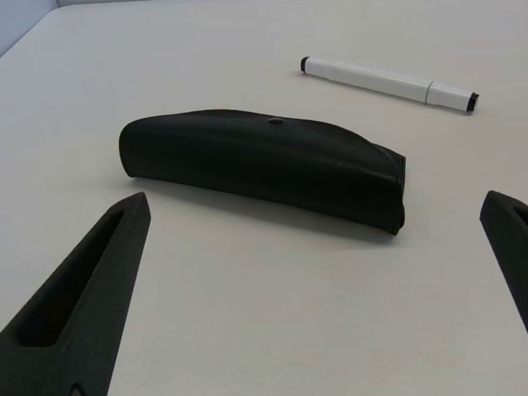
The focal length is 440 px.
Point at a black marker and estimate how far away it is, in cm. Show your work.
Location: (389, 84)
Edges: (300, 64), (477, 103)
Apparent span = √((477 - 300)² + (103 - 64)²) = 181 px
Physical span ≈ 15.7 cm
Depth = focal length · physical span / apparent span = 440 · 15.7 / 181 = 38.2 cm
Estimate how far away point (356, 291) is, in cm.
22.2
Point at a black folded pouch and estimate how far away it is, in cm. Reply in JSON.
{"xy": [264, 163], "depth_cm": 25.3}
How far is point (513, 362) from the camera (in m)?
0.190
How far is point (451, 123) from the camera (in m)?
0.335
